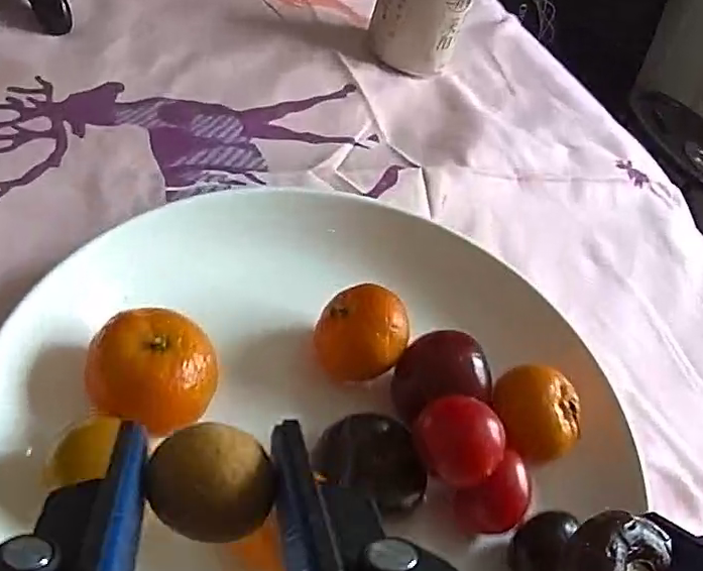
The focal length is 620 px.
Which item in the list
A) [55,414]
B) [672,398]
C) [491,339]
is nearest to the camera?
[55,414]

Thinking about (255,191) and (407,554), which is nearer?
(407,554)

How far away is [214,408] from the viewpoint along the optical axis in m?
0.222

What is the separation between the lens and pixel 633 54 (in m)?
1.356

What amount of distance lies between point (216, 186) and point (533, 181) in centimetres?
19.9

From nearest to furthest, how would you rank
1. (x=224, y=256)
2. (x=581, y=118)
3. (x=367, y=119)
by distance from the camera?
(x=224, y=256) → (x=367, y=119) → (x=581, y=118)

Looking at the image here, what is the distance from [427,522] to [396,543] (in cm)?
14.7

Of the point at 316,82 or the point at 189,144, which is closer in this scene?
the point at 189,144

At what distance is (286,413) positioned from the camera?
23.1cm

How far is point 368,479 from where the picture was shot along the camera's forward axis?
0.201 m

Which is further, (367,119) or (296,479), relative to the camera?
(367,119)

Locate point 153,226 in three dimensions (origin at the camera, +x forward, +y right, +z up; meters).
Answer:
(0.233, -0.077, 0.023)

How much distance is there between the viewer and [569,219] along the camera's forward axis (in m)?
0.367

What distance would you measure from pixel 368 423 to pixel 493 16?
45.8 centimetres

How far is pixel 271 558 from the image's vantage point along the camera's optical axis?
0.176m

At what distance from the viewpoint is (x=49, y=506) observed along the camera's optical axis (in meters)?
0.087

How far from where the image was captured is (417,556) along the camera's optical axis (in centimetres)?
8.2

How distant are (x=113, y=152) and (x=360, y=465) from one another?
0.197 meters

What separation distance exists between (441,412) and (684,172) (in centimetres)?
120.7

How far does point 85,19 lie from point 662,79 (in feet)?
4.873

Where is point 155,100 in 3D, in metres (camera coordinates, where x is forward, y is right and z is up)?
(0.330, -0.108, 0.107)

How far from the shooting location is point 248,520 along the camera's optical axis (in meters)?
0.109

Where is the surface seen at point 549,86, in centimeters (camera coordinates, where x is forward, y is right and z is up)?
(47.3, 16.8, 15.8)
